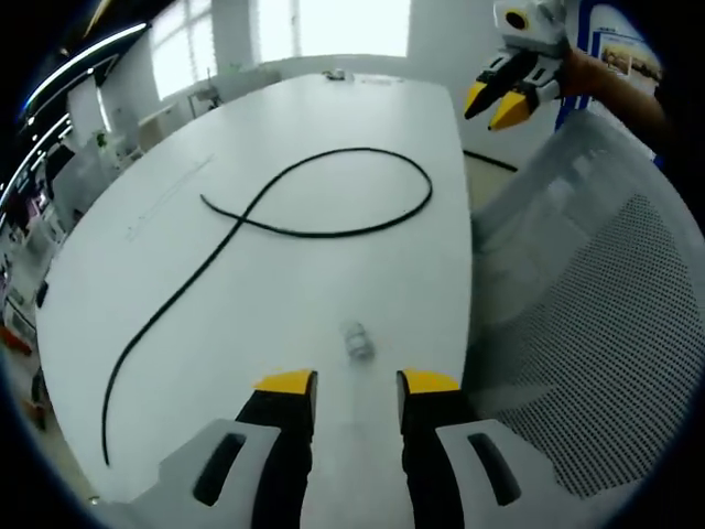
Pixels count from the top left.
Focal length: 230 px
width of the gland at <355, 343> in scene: 0.025 metres
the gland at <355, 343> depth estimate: 0.206 metres
